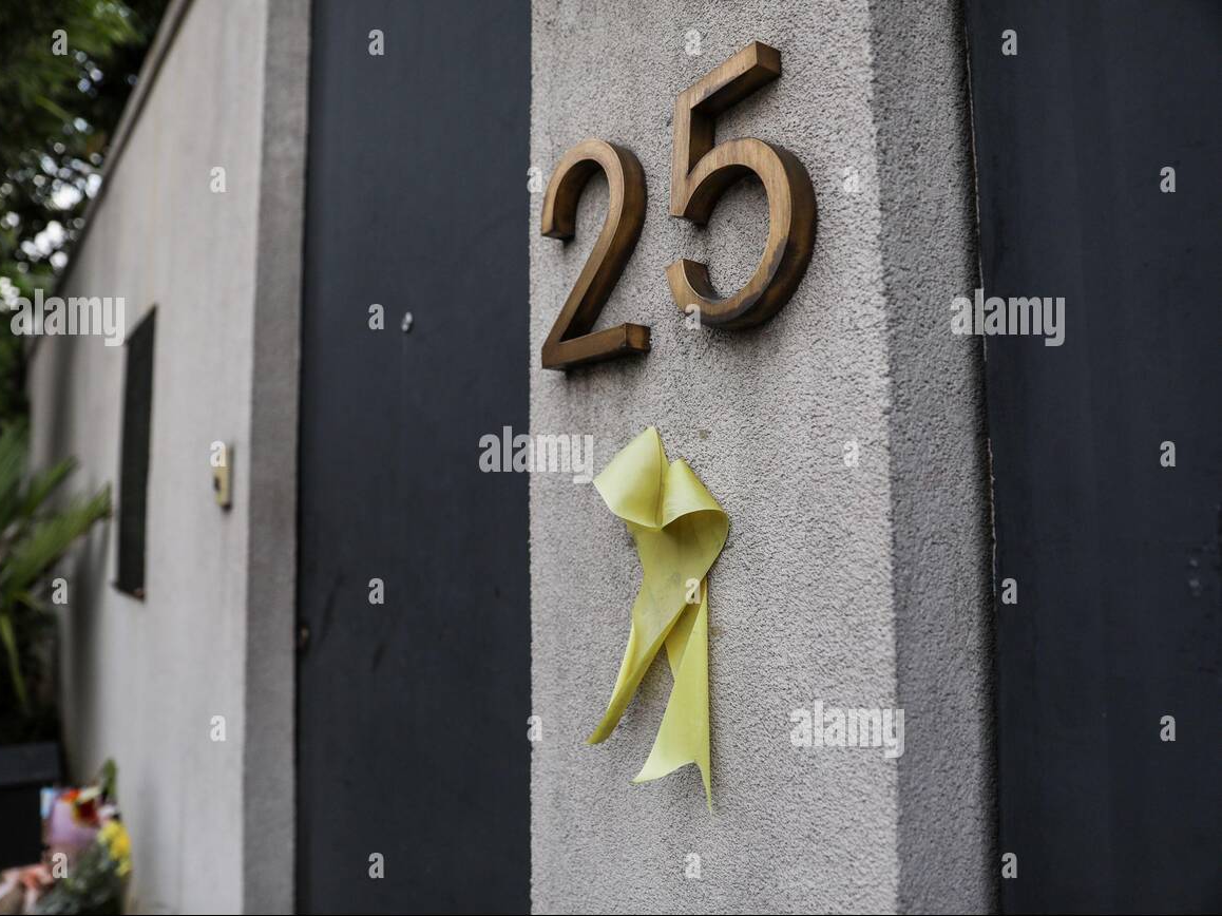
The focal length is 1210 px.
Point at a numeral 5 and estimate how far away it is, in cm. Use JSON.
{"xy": [714, 180], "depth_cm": 87.1}
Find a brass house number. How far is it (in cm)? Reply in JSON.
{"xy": [686, 202], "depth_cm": 88.9}
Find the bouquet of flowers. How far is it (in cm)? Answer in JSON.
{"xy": [73, 857], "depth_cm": 238.8}
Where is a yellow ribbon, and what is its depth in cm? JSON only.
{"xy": [665, 594], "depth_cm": 91.8}
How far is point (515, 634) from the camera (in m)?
1.22
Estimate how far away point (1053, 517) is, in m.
0.80
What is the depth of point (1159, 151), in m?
0.76
